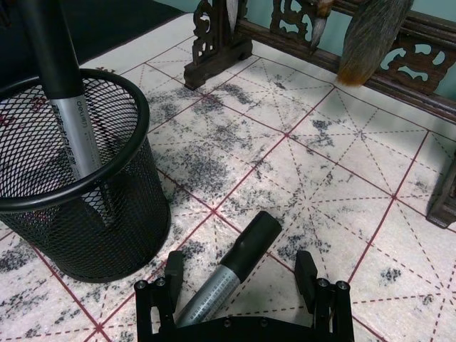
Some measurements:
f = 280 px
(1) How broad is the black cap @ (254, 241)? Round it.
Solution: around 0.02 metres
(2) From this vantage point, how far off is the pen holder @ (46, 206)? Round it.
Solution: around 0.10 metres
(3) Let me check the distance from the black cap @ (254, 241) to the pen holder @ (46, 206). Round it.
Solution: around 0.12 metres
